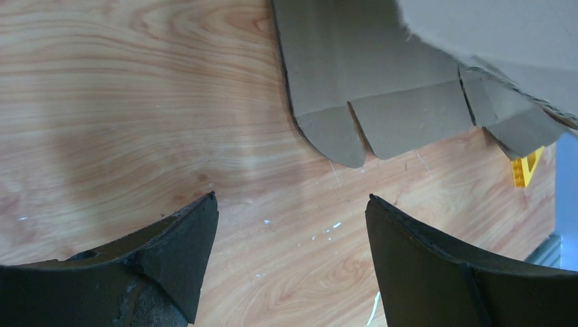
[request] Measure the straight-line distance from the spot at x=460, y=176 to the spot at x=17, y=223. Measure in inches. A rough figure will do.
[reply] Roughly 16 inches.
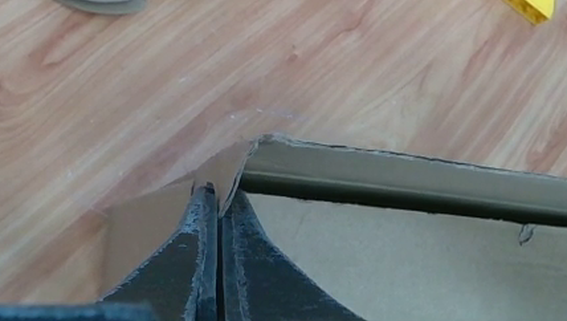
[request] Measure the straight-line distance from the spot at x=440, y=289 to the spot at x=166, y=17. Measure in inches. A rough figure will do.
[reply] Roughly 10 inches.
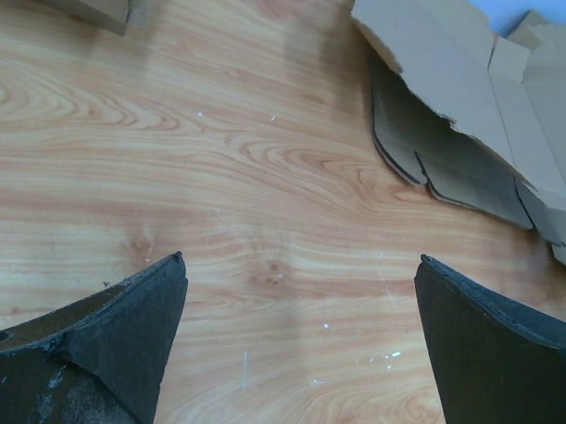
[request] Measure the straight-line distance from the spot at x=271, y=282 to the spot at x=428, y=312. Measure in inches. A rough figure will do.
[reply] Roughly 6 inches.
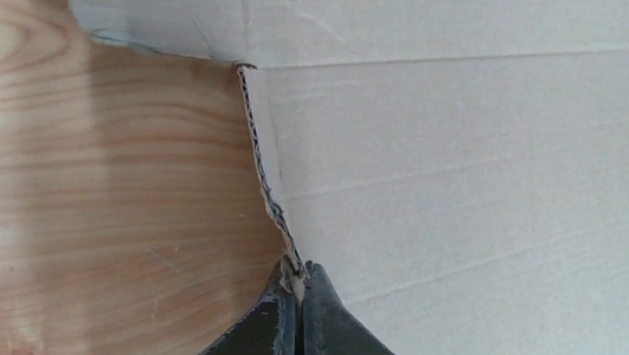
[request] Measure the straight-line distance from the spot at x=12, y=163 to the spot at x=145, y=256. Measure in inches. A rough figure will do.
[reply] Roughly 2 inches.
